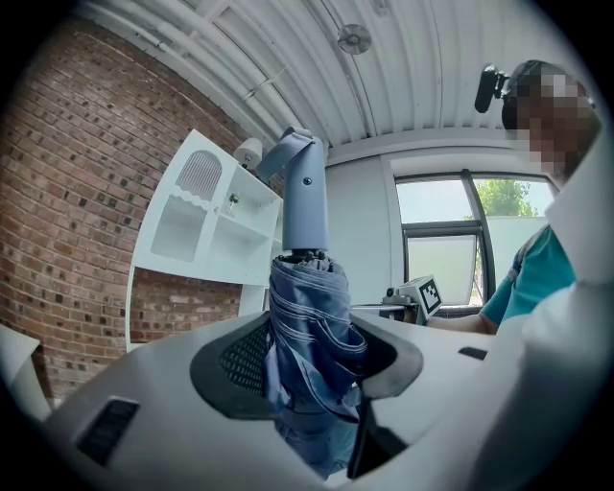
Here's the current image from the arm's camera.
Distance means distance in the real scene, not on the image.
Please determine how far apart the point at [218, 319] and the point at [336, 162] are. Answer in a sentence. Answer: They're about 1946 millimetres apart.
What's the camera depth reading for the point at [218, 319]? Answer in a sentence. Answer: I'd estimate 869 millimetres.
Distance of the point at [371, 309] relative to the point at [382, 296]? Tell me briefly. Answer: Best guess: 1062 millimetres.
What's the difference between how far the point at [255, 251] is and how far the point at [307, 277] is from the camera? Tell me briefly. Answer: Roughly 892 millimetres farther from the camera.
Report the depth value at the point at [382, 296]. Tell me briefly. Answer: Somewhere near 1073 millimetres.
